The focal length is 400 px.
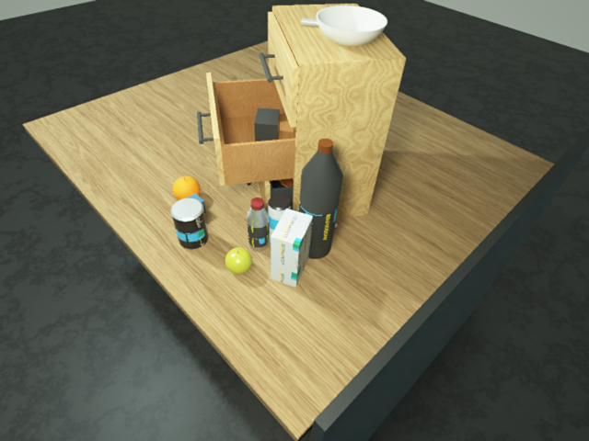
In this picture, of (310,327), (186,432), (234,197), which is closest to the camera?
(310,327)

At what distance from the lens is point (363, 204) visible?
104.4cm

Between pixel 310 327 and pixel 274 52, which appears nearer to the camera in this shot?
pixel 310 327

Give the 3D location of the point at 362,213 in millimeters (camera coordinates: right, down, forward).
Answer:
(183, -19, 1070)

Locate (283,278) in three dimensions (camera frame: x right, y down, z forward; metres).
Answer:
(-0.024, 0.133, 0.898)

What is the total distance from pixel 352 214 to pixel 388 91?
1.173 feet

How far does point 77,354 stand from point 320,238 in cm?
132.6

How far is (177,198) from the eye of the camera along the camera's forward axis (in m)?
1.061

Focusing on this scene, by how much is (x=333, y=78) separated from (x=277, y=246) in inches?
13.90

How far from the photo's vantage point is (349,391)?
1.829 feet

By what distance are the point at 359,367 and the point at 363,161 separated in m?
0.460

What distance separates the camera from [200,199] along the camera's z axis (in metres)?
1.029

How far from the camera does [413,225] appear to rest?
3.467ft

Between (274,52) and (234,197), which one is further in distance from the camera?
(234,197)

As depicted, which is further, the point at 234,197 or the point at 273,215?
the point at 234,197

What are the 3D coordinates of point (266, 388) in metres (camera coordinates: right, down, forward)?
(-0.053, 0.317, 0.746)

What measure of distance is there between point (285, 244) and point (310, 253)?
15.3cm

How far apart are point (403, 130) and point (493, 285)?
3.544 ft

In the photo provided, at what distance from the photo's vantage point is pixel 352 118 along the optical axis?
0.842m

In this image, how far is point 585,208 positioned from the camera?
94.87 inches

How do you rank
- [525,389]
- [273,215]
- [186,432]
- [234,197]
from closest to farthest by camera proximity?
[273,215] < [234,197] < [186,432] < [525,389]

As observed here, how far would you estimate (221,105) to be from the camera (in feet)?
3.531

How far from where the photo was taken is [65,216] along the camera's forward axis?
7.193 feet
